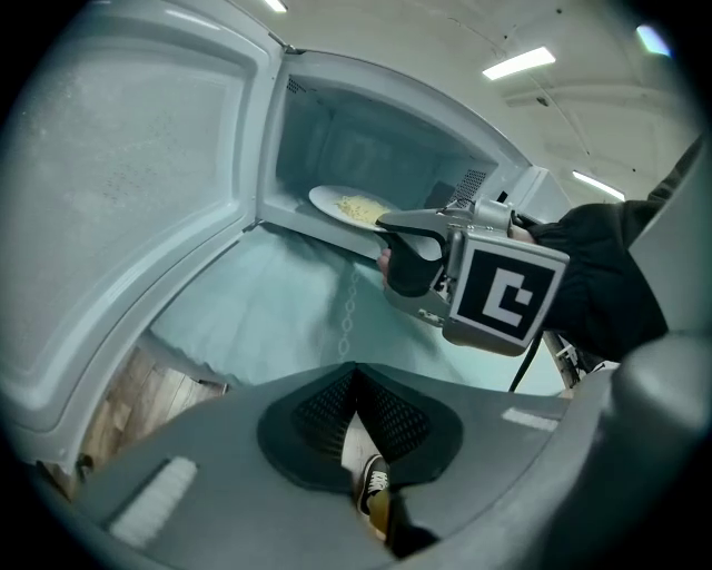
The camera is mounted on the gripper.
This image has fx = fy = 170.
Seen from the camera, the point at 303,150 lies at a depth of eleven inches.
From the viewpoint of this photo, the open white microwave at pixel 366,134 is thirteen inches away.
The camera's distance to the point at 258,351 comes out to five inches.
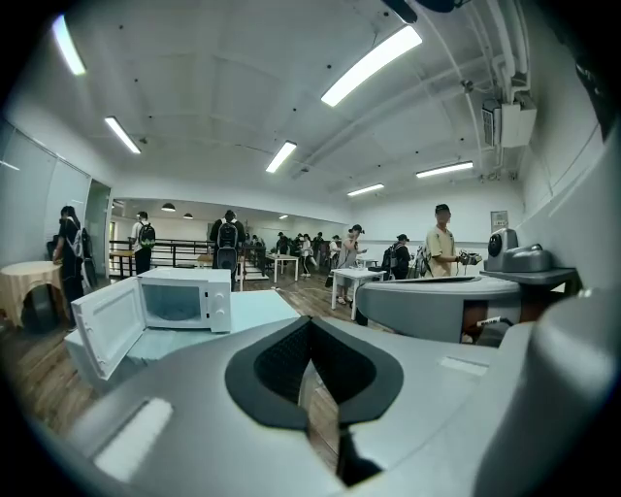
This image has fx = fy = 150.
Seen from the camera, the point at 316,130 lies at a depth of one hundred one inches.
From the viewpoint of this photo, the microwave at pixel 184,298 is twenty-seven inches away.
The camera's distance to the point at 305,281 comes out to one hundred seventy inches.
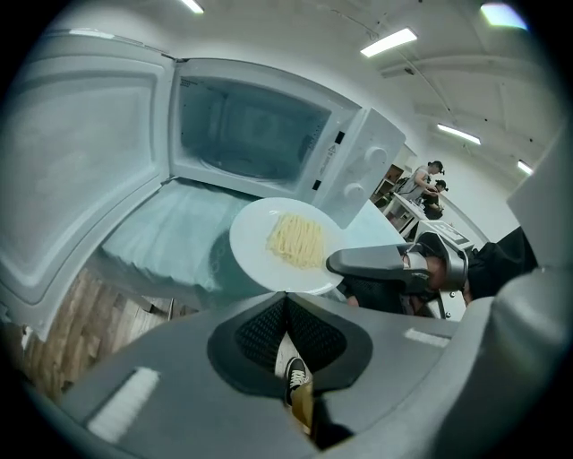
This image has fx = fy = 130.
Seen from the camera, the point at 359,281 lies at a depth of five inches.
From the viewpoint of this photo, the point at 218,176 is ten inches away.
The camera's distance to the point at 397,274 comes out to four inches.
